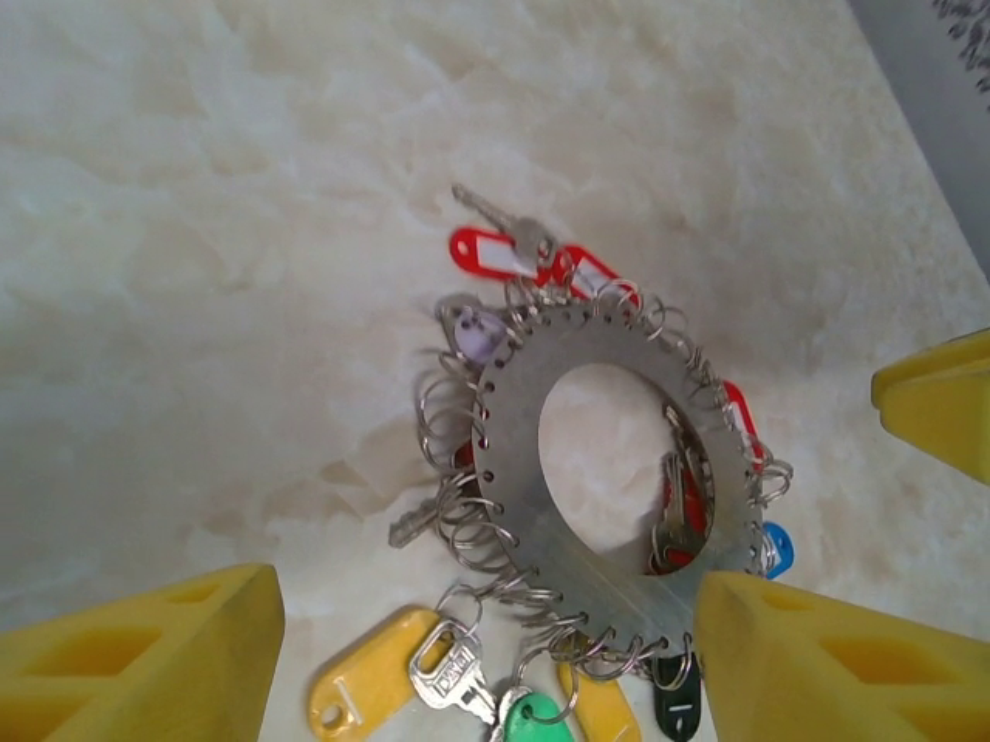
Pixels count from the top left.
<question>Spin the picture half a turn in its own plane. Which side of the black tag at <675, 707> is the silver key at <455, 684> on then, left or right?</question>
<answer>right</answer>
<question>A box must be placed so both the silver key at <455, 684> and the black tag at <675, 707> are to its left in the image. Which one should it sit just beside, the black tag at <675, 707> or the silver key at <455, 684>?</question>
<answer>the black tag</answer>
